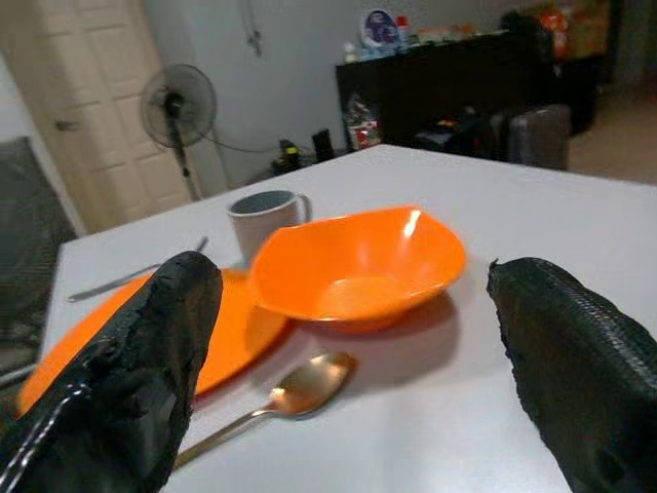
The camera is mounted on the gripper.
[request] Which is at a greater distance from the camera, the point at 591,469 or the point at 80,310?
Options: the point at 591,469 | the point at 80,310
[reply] the point at 80,310
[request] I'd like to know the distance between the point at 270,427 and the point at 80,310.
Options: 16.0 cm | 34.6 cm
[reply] 34.6 cm
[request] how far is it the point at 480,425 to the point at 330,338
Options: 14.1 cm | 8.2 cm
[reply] 14.1 cm
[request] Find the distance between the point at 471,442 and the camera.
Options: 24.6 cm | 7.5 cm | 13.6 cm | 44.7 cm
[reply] 24.6 cm
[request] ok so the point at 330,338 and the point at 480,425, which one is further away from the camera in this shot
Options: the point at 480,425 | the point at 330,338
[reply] the point at 330,338
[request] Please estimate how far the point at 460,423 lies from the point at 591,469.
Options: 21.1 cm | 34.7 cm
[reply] 21.1 cm
